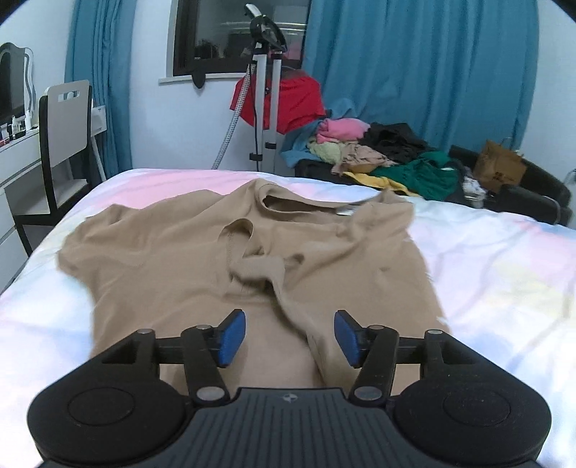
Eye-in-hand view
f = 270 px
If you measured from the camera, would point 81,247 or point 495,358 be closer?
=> point 495,358
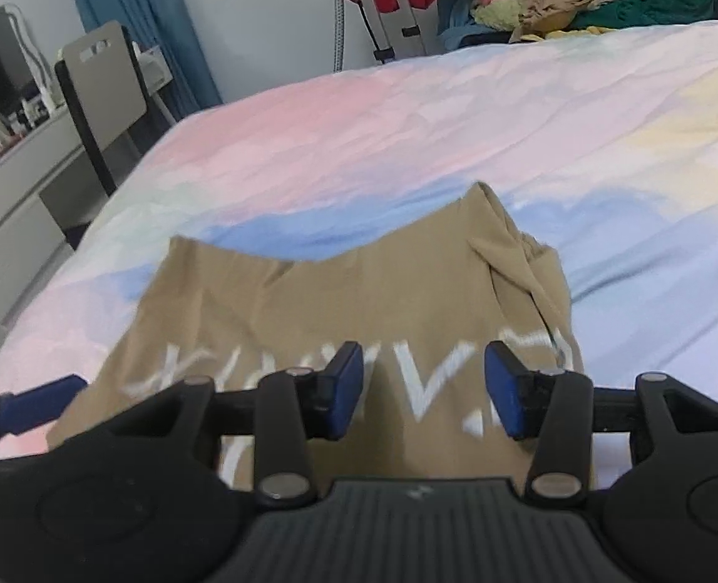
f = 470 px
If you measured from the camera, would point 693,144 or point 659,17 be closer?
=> point 693,144
